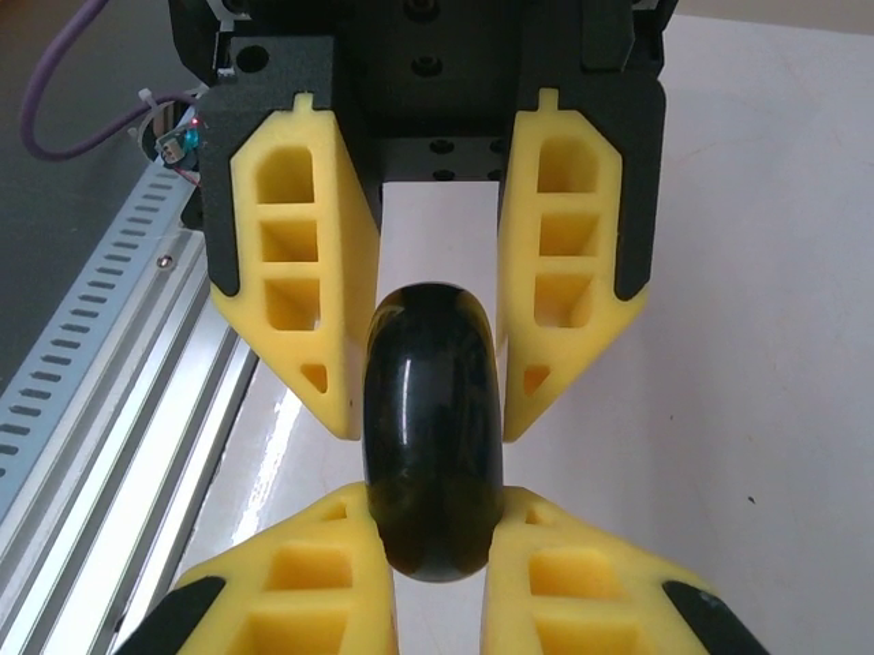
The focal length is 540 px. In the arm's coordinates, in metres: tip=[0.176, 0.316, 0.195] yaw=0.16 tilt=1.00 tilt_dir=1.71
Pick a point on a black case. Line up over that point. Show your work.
Black case: at (433, 437)
Going straight down, the gripper lands at: (441, 519)
Gap right in the image: about -0.003 m
Gap up in the image: about 0.006 m
Image right, in the arm's axes = (cos(yaw), sin(yaw)) = (cos(0.16), sin(0.16)) = (0.987, 0.159)
Image up, in the arm's axes = (-sin(yaw), cos(yaw)) = (-0.159, 0.987)
Move = gap right * image right + gap up * image up = -0.003 * (0.987, 0.159) + 0.006 * (-0.159, 0.987) = (-0.004, 0.005) m
Target = tip + move = (0.176, 0.316) + (-0.004, 0.005) = (0.172, 0.321) m
Length of the move = sqrt((-0.004)^2 + 0.005^2) = 0.006 m
Already lined up (within 0.02 m)? 0.006 < 0.02, so yes
